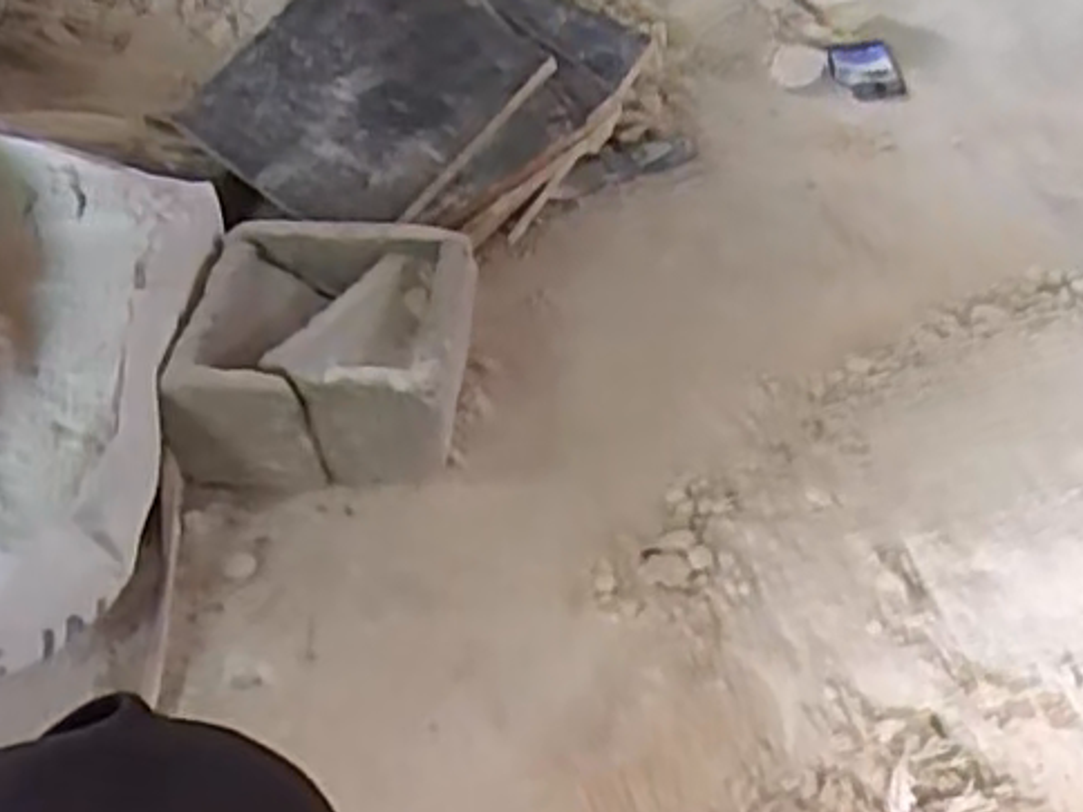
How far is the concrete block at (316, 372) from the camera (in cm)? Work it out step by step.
Opposite edges: (164, 367), (466, 367)
True size ~ 23.3 cm
Size in pixels = 466 - 164 = 302 px
Focal length ~ 1250 px
Depth = focal length * true size / size in pixels = 1250 * 23.3 / 302 = 96.4 cm
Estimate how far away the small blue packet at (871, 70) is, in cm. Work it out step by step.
Opposite edges: (829, 71), (901, 71)
True size ~ 8.1 cm
Size in pixels = 901 - 829 = 72 px
Depth = focal length * true size / size in pixels = 1250 * 8.1 / 72 = 140.6 cm
